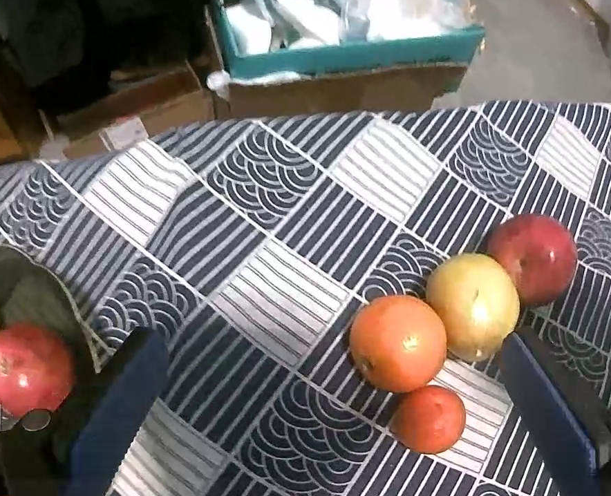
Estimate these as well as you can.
**Depth-wise, which is further back, the teal crate at pixel x=356, y=56 or the spot at x=497, y=410?**
teal crate at pixel x=356, y=56

**Depth-wise, which is further back, the spot at x=462, y=10 or the spot at x=446, y=262?**
spot at x=462, y=10

**Depth-wise, which is further back, the spot at x=177, y=269 or the spot at x=439, y=224?**
spot at x=439, y=224

**Depth-wise, which is further back, the spot at x=317, y=441 or the spot at x=230, y=269?**
spot at x=230, y=269

